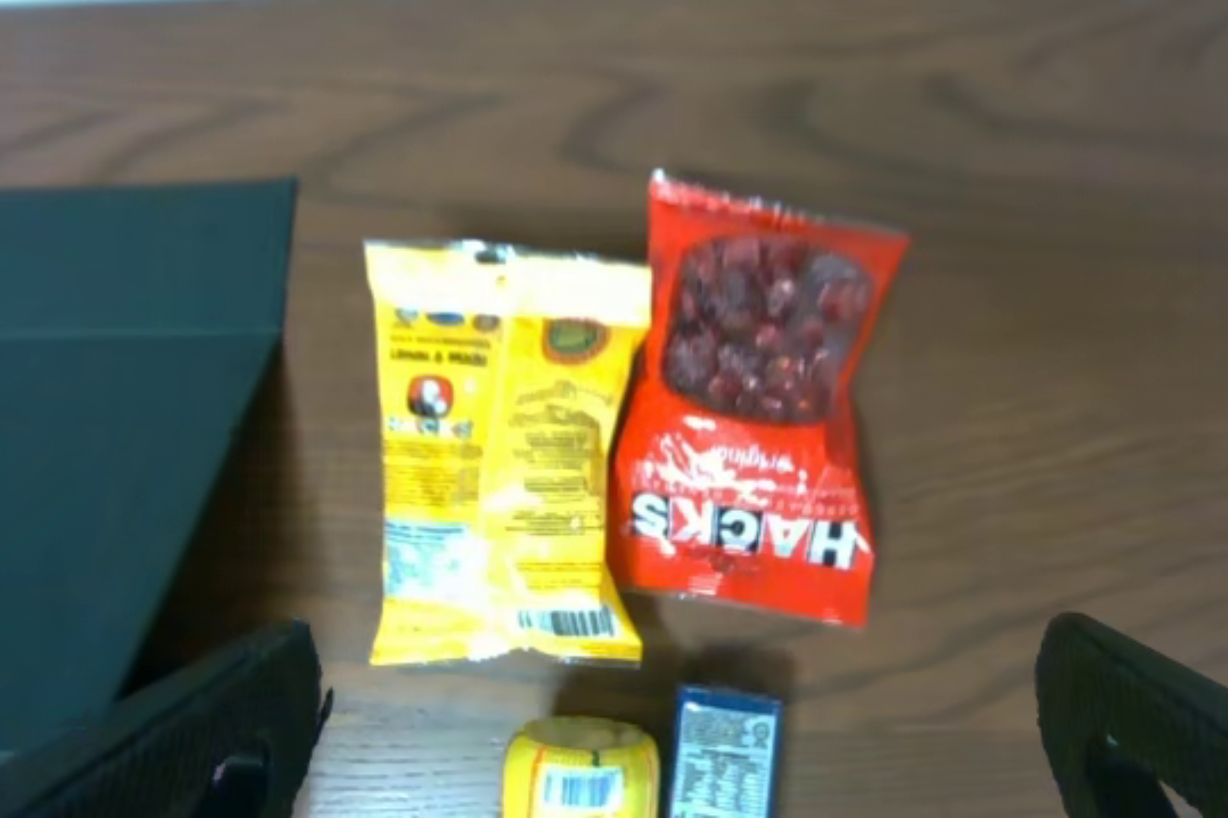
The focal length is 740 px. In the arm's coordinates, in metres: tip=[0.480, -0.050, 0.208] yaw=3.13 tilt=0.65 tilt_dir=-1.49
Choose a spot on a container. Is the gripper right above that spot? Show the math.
Container: at (83, 431)
Spot straight below the gripper: (705, 603)
Offset right in the picture: about -0.264 m
Offset up in the picture: about 0.068 m
Picture right, in the arm's axes = (cos(yaw), sin(yaw)) = (cos(3.13), sin(3.13)) = (-1.000, 0.012)
Picture up, in the arm's axes = (-sin(yaw), cos(yaw)) = (-0.012, -1.000)
Move = offset right * picture right + offset up * picture up = -0.264 * (-1.000, 0.012) + 0.068 * (-0.012, -1.000) = (0.263, -0.071) m
New position = tip + move = (0.480, -0.050) + (0.263, -0.071) = (0.743, -0.121) m
Distance to move = sqrt(0.263^2 + (-0.071)^2) = 0.272 m
Lined up (within 0.02 m)? 0.272 >= 0.02, so no
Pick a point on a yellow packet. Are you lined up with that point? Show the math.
Yellow packet: at (504, 454)
Spot straight below the gripper: (705, 603)
Offset right in the picture: about -0.076 m
Offset up in the picture: about 0.056 m
Picture right, in the arm's axes = (cos(yaw), sin(yaw)) = (cos(3.13), sin(3.13)) = (-1.000, 0.012)
Picture up, in the arm's axes = (-sin(yaw), cos(yaw)) = (-0.012, -1.000)
Move = offset right * picture right + offset up * picture up = -0.076 * (-1.000, 0.012) + 0.056 * (-0.012, -1.000) = (0.075, -0.057) m
New position = tip + move = (0.480, -0.050) + (0.075, -0.057) = (0.555, -0.107) m
Distance to move = sqrt(0.075^2 + (-0.057)^2) = 0.094 m
Lined up (within 0.02 m)? 0.094 >= 0.02, so no
